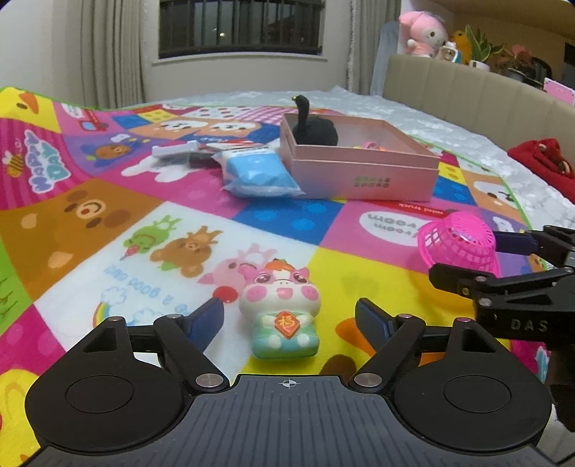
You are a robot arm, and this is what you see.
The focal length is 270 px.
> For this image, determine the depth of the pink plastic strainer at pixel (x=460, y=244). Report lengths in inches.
6.6
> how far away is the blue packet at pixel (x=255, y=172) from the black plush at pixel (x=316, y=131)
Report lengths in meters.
0.150
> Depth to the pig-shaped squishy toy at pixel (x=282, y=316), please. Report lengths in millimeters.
141
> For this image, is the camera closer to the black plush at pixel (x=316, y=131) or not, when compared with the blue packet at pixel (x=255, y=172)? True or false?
False
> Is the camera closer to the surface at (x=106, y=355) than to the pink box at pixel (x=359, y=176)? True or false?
True
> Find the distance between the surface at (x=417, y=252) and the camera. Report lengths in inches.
9.3
